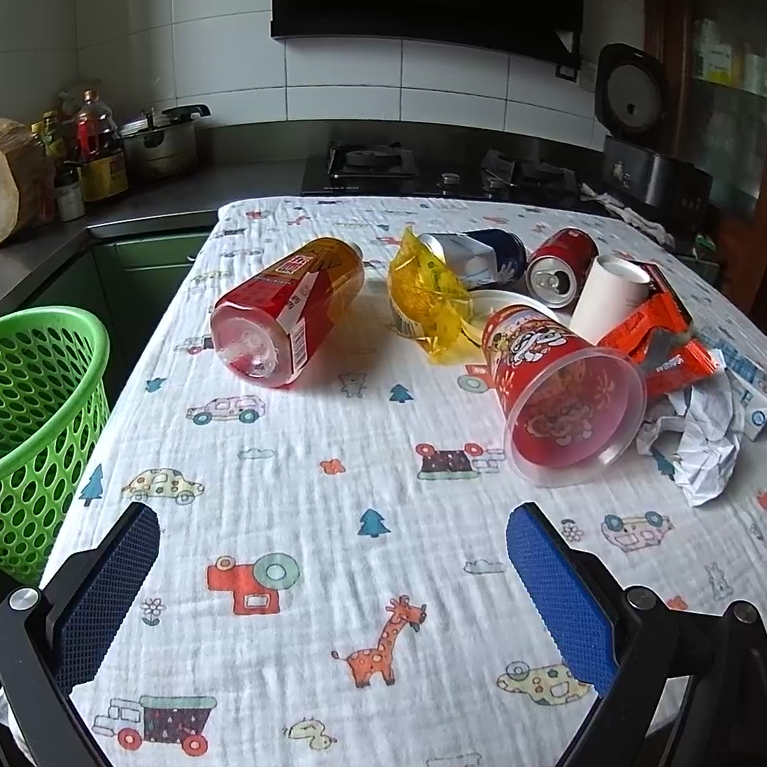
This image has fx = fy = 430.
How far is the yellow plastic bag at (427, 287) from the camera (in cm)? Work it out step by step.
Physical size ≈ 6.3 cm
Endpoints: (393, 321), (448, 268)
Apparent size = √((448 - 393)² + (321 - 268)²) = 76 px
Depth = focal length · physical size / apparent size = 430 · 6.3 / 76 = 35.6 cm
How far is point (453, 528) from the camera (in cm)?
21.4
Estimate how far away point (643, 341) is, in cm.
22.4
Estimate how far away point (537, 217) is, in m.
0.66
